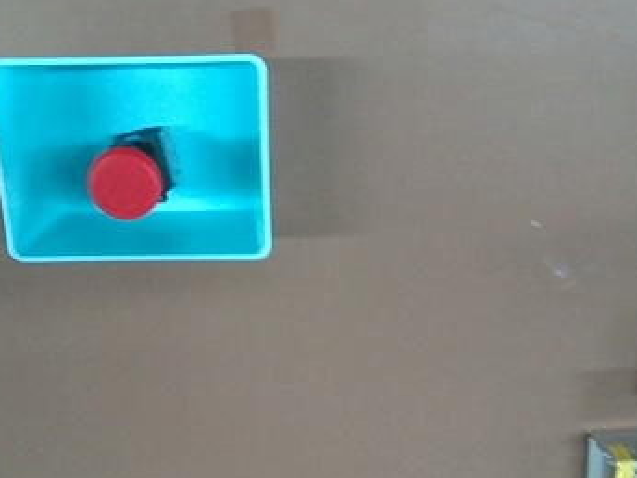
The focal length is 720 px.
(1) From this vantage point, how far off is the spot at pixel (302, 204), in millimeters?
Solution: approx. 454 millimeters
(2) Of the two, the spot at pixel (345, 39) and the red button at (126, 182), which one is farther back?
Solution: the spot at pixel (345, 39)
(3) How far into the scene is the spot at pixel (415, 76), counting from the camera, in millimeters?
Solution: approx. 433 millimeters
(4) Is the spot at pixel (441, 149) less than 200 millimeters out from the lens? (Y/N)
Solution: N
(5) What is the true 3D distance from the spot at pixel (210, 217) to the red button at (126, 182), in millimeters?
Solution: approx. 82 millimeters
